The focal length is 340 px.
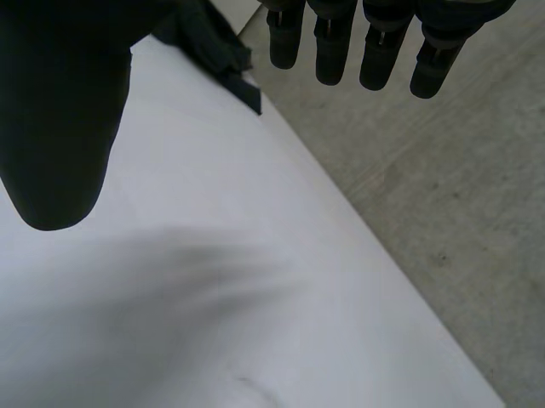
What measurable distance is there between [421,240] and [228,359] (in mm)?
532

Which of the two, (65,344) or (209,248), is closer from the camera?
(65,344)

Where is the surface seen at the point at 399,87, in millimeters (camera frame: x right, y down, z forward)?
(269, -237, 691)

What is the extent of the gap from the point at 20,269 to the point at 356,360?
11.00 inches

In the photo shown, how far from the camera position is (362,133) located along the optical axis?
2.390 feet

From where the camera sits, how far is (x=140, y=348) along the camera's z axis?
18.0 cm

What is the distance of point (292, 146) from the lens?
719 millimetres

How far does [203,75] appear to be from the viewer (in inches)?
23.30

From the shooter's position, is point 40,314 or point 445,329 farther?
point 445,329

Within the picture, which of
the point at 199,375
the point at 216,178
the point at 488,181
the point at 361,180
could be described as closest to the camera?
the point at 199,375

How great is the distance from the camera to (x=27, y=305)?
15.9 centimetres

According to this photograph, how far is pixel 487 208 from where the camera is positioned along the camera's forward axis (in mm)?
585

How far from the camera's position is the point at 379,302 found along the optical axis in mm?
454

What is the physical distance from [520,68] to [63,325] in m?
0.735

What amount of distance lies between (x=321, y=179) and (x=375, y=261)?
0.673ft

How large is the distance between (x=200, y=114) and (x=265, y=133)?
18.2cm

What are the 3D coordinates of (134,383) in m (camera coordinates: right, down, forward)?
(-0.067, 0.091, 0.166)

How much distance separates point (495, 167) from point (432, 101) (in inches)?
6.71

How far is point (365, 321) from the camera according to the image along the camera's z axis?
1.262 feet

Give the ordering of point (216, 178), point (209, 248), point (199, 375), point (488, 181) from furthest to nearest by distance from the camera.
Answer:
1. point (488, 181)
2. point (216, 178)
3. point (209, 248)
4. point (199, 375)

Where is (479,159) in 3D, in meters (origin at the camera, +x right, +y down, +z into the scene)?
(0.378, -0.076, 0.598)

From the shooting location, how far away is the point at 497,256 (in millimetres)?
570

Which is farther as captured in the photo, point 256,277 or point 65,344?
point 256,277
